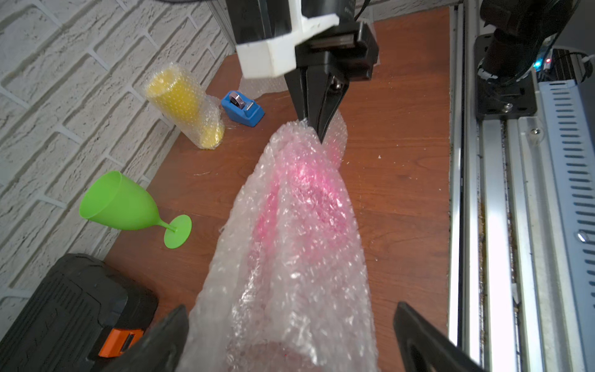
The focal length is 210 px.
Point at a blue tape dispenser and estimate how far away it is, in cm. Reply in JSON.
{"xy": [242, 110], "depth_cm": 51.5}
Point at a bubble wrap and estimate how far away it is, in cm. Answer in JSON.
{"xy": [174, 90], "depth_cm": 44.0}
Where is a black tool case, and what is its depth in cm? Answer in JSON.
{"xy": [85, 300], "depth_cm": 35.7}
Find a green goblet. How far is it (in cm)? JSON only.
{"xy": [118, 204], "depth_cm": 33.2}
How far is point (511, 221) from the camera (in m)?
0.279
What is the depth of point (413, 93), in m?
0.416
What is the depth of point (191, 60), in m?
0.682
